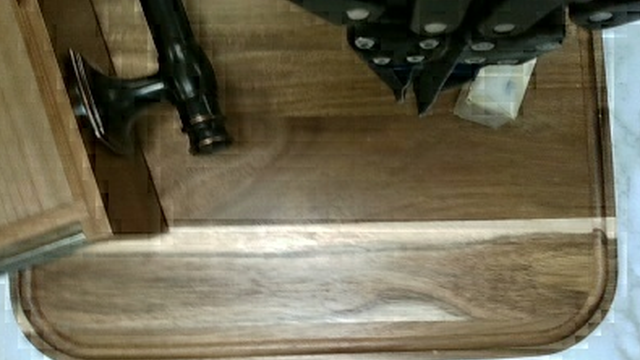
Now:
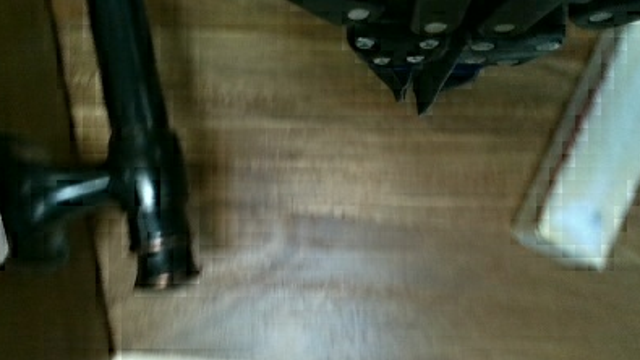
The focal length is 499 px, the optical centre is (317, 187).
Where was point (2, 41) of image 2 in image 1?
[71, 1]
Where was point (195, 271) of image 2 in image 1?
[229, 141]
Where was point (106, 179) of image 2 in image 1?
[161, 83]
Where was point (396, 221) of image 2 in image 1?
[366, 113]
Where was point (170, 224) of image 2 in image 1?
[208, 107]
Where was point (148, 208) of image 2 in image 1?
[192, 97]
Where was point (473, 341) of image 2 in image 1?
[433, 192]
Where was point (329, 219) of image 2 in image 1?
[318, 118]
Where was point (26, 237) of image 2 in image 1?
[115, 120]
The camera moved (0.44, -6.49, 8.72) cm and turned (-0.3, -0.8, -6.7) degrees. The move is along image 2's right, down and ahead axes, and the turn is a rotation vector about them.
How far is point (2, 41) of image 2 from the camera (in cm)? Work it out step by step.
Same point in image 1: (71, 1)
Lens distortion: small
With the camera's turn undone = (71, 1) rotated by (0.3, 0.8, 6.7) degrees = (102, -28)
Disparity in x = 102 - 2 = 100 px
Pixels from centre = 102 - 317 = -215 px
Depth = (focal length · move right - pixels from centre · move ahead) / disparity = (499 · 0.44 - (-215) · 8.72) / 100 = (219.56 - (-1874.8)) / 100 = 2094.36 / 100 = 20.9 cm
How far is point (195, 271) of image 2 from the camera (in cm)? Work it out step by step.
Same point in image 1: (229, 141)
Lens distortion: small
With the camera's turn undone = (229, 141) rotated by (0.3, 0.8, 6.7) degrees = (242, 129)
Disparity in y = 129 - 271 = -142 px
Pixels from centre = 129 - 187 = -58 px
Depth = (focal length · move down - pixels from centre · move ahead) / disparity = (499 · (-6.49) - (-58) · 8.72) / (-142) = (-3238.51 - (-505.76)) / (-142) = -2732.75 / (-142) = 19.2 cm
